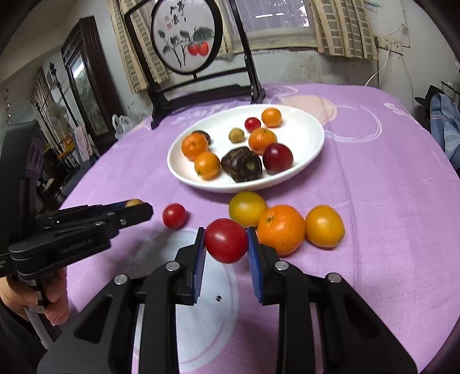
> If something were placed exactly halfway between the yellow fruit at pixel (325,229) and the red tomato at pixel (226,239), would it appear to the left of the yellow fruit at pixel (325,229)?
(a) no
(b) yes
b
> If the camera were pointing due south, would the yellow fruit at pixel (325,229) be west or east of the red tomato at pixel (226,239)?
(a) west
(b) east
a
